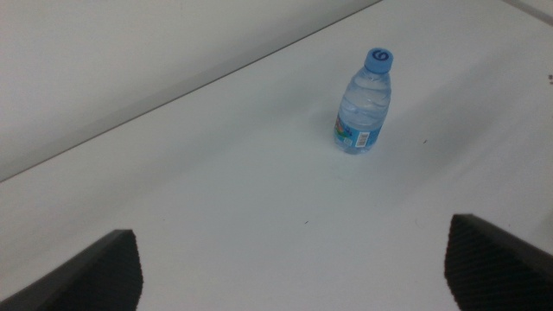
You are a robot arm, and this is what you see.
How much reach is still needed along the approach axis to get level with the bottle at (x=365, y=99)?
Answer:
Approximately 39 cm
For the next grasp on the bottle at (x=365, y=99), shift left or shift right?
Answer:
Right
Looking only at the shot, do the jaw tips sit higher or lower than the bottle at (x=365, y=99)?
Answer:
Lower
